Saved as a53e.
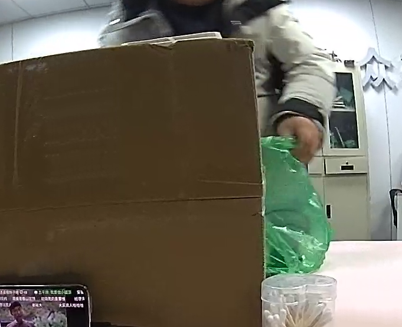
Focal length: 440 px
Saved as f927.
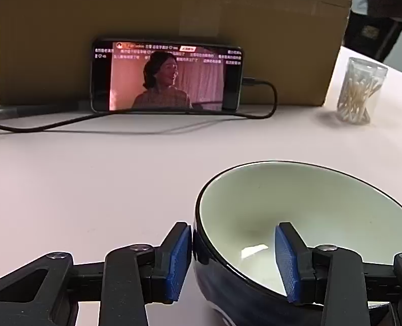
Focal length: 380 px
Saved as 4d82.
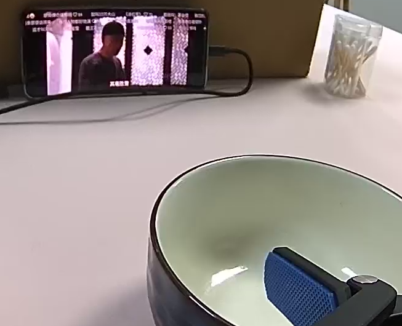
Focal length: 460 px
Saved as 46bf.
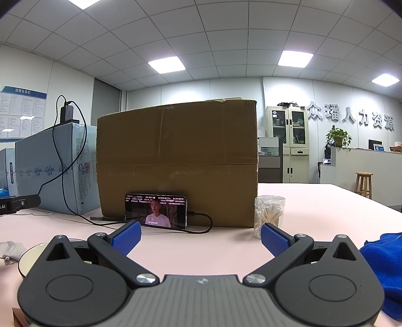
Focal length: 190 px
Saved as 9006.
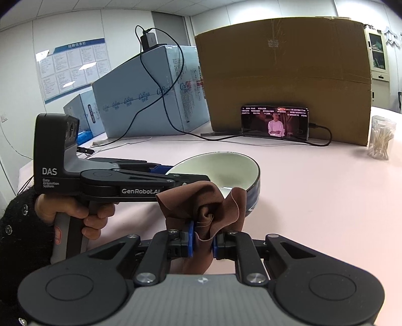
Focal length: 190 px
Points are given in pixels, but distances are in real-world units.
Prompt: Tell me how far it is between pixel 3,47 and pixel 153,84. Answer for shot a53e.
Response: Somewhere around 426.6 centimetres.

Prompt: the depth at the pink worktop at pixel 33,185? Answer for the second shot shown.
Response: 25.4 centimetres or so.

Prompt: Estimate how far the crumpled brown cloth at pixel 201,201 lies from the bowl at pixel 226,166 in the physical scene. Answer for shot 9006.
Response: That's roughly 15.0 centimetres.

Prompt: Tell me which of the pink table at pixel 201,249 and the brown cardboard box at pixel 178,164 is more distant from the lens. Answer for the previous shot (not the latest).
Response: Farther: the brown cardboard box

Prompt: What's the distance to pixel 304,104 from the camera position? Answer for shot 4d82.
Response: Roughly 43.7 centimetres.

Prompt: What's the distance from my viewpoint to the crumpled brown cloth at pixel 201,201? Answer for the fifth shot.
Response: Around 11.4 centimetres.

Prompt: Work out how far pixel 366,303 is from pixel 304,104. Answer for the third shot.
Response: 36.6 centimetres

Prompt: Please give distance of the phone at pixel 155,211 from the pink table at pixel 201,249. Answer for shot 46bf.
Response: It's about 15.5 centimetres.

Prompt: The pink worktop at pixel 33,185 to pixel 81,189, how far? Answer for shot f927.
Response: They're about 3.6 centimetres apart.

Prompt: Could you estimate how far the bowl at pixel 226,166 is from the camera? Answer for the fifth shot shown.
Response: I'd say 25.6 centimetres.

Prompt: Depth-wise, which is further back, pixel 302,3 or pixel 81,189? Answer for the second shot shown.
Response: It's pixel 302,3.

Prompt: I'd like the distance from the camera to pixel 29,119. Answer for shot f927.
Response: 34.5 centimetres from the camera.

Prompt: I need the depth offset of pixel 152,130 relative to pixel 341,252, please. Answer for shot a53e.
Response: Estimated -48.5 centimetres.

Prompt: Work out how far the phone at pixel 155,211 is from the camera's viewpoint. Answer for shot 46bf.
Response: 42.4 centimetres, roughly.

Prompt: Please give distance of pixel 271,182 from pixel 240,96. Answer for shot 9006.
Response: About 25.6 centimetres.

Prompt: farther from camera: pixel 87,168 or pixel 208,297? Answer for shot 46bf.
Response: I think pixel 87,168.

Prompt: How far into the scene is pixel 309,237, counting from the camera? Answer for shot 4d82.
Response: 20.2 centimetres.

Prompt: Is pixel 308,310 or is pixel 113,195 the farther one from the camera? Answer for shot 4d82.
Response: It's pixel 113,195.

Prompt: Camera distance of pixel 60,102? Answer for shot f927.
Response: Maybe 37.7 centimetres.

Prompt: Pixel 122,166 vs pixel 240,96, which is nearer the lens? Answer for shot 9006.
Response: Closer: pixel 122,166

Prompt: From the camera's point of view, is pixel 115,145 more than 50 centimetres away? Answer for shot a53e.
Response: no

